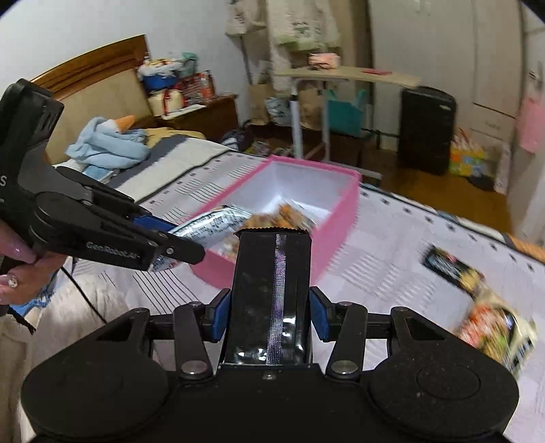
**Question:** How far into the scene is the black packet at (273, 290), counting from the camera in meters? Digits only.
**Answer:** 0.12

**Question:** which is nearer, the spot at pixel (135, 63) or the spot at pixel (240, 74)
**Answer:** spot at pixel (135, 63)

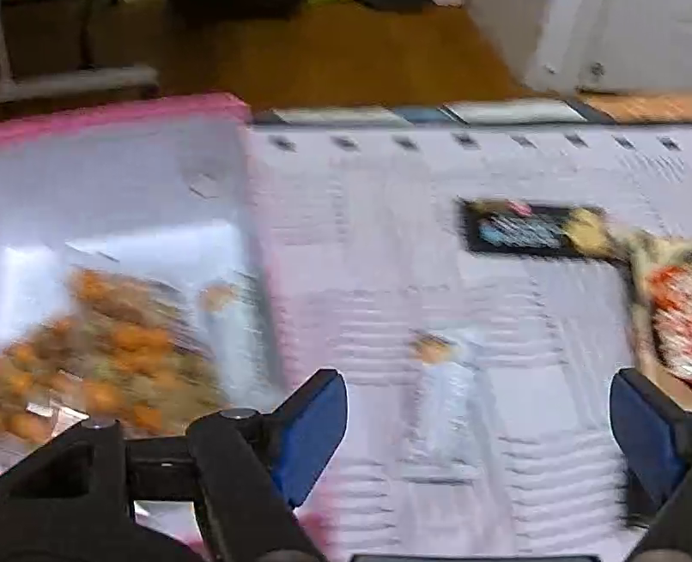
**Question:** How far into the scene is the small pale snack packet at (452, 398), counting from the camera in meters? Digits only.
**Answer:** 0.36

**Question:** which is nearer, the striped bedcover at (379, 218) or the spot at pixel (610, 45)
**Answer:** striped bedcover at (379, 218)

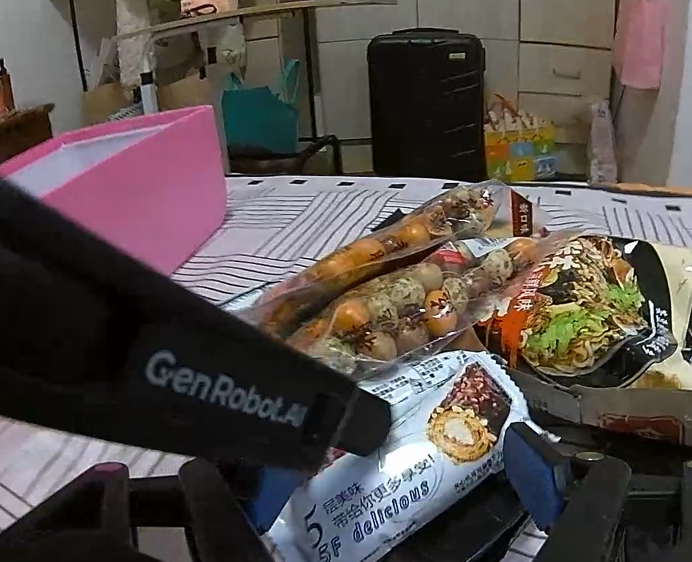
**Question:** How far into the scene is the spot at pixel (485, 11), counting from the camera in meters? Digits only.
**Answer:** 1.51

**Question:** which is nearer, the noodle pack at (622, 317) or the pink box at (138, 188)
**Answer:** noodle pack

